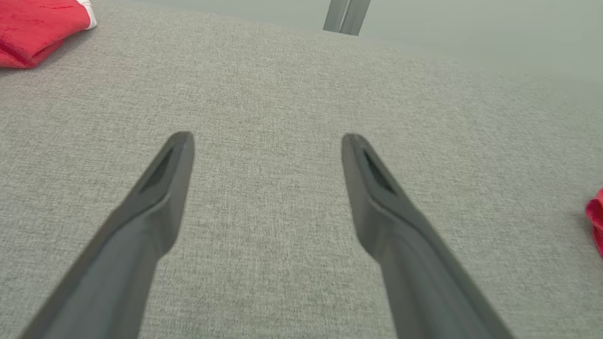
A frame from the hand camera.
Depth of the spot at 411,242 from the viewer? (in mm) 77
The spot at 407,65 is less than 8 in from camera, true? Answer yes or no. No.
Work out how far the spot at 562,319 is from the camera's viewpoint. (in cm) 21.2
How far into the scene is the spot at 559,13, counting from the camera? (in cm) 74.2
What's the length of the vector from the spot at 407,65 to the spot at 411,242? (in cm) 34.0
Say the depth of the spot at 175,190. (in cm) 8.1
